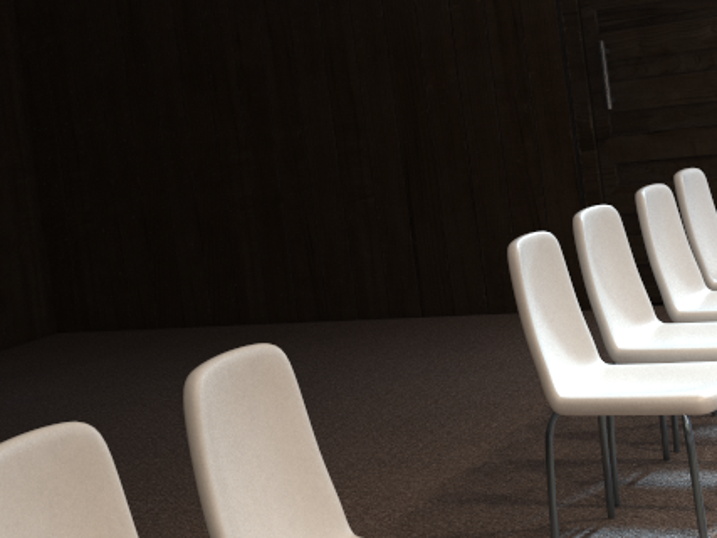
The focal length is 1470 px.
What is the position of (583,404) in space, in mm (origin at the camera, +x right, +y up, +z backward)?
(603, -356, -4038)

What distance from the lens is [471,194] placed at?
853 cm

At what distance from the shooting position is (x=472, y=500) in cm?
493

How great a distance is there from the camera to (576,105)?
321 inches

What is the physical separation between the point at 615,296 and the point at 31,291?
19.3 feet

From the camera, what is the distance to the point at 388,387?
22.7 feet

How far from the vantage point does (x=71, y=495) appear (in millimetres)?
2431

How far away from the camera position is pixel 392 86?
341 inches

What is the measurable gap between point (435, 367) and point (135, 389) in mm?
1593

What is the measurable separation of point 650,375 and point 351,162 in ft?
15.6

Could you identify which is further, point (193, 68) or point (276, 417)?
point (193, 68)

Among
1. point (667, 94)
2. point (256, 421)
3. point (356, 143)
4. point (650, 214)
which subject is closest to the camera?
point (256, 421)

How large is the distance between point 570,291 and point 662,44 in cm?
385

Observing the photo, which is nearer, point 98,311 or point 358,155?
point 358,155

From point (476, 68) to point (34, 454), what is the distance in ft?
20.7

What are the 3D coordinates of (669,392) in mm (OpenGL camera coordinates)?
(823, -321, -3989)

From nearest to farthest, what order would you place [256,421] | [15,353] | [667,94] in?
[256,421]
[667,94]
[15,353]

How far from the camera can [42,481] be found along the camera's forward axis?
7.81 feet

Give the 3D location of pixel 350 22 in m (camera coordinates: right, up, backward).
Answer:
(-0.05, 1.47, -8.70)

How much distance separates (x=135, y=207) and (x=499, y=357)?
3315 millimetres

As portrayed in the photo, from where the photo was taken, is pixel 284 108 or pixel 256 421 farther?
pixel 284 108

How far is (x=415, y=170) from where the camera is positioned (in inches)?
341

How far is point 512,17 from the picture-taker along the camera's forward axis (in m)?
8.22
